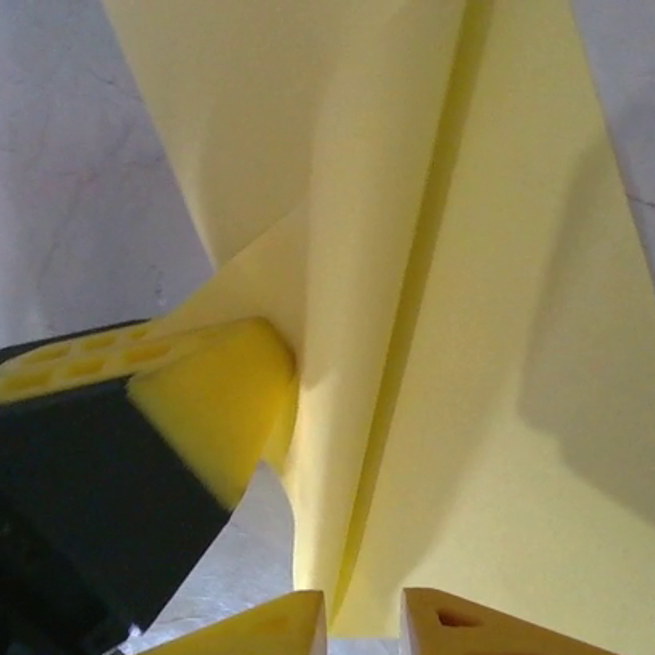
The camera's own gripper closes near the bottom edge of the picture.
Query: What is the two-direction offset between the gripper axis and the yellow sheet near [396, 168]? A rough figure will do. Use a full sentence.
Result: To center the yellow sheet near [396, 168] on the tool axis, the gripper moves 1 centimeter right and 6 centimeters up.
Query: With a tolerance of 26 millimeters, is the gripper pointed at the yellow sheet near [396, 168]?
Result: No.
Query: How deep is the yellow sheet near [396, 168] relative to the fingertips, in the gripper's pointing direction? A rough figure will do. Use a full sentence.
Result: The forward distance from the fingertips along the gripper's pointing direction to the yellow sheet near [396, 168] is 5 centimeters.
